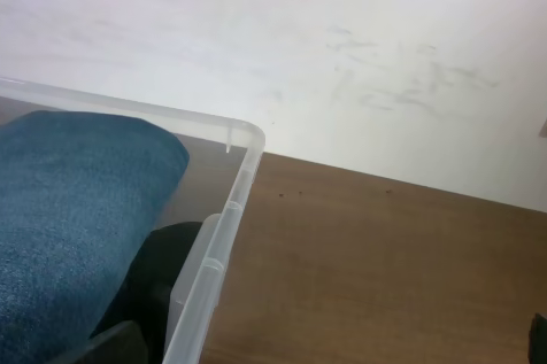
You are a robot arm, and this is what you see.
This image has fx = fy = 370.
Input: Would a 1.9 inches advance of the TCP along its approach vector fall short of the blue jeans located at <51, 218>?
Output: yes
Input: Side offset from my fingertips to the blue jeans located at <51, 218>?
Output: 5.2 inches left
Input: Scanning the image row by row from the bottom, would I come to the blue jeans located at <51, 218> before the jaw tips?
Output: no
